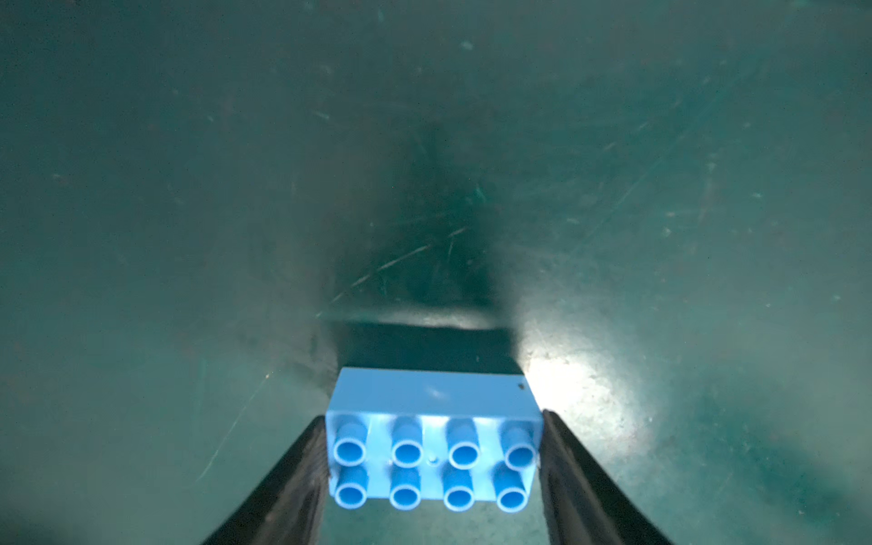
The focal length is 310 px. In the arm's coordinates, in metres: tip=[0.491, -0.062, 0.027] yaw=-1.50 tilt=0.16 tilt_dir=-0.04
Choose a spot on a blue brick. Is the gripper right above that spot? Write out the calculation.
Blue brick: pixel (428, 434)
Going straight down, the gripper lands at: (432, 438)
Error right in the image ≈ -0.001 m
Error up in the image ≈ 0.009 m
Image right, in the arm's axes = (cos(yaw), sin(yaw)) = (cos(-1.50), sin(-1.50)) = (0.071, -0.997)
Image up, in the arm's axes = (-sin(yaw), cos(yaw)) = (0.997, 0.071)
Move = error right × image right + error up × image up = -0.001 × (0.071, -0.997) + 0.009 × (0.997, 0.071) = (0.009, 0.002) m
Target = tip + move = (0.491, -0.062) + (0.009, 0.002) = (0.500, -0.060) m
Length of the move = √(0.009² + 0.002²) = 0.009 m
Lined up (within 0.02 m)? 0.009 < 0.02, so yes
